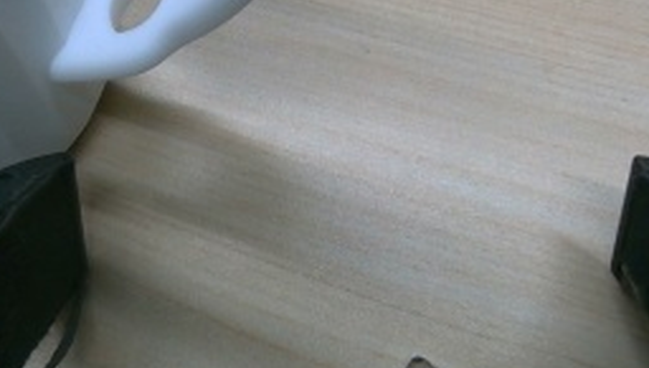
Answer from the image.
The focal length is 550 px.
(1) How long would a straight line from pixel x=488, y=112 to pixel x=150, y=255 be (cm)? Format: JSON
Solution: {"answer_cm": 7}
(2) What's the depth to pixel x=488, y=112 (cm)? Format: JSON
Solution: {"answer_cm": 11}
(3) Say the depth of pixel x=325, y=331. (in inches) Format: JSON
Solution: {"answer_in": 4}
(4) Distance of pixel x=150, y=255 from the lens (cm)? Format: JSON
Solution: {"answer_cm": 10}
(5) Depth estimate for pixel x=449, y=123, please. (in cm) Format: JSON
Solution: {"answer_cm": 11}
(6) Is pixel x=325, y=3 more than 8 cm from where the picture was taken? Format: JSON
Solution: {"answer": true}
